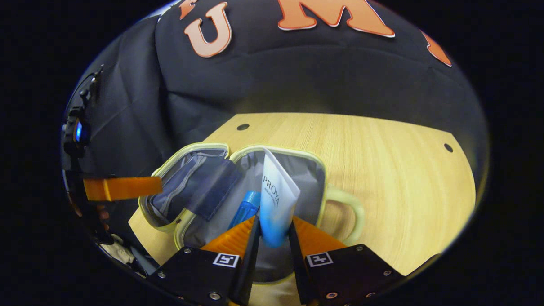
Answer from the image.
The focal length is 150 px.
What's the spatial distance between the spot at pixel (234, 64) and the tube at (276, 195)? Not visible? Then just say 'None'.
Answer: about 21.6 inches
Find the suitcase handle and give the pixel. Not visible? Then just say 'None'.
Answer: (358, 215)
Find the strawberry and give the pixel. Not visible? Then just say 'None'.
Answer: None
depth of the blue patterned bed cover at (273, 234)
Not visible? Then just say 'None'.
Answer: None
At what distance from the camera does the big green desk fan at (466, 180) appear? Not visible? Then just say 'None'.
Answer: None
